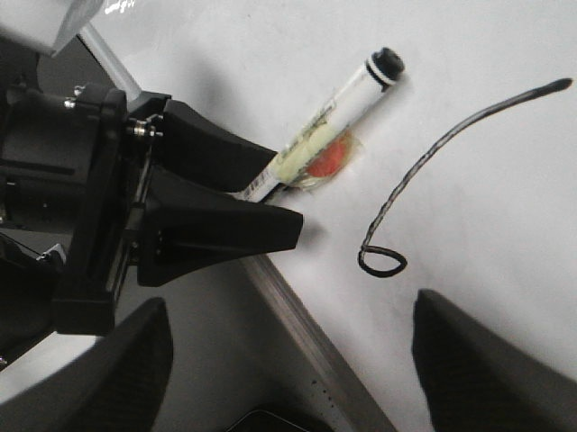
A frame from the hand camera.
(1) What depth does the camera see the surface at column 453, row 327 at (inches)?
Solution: 3.6 in.
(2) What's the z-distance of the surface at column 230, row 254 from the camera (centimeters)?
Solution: 19.9 cm.
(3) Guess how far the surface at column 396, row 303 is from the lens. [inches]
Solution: 8.2 in.
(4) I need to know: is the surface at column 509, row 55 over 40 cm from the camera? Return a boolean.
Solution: False
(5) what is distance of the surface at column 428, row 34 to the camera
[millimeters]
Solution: 190 mm.
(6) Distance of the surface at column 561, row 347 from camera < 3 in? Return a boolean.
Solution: False
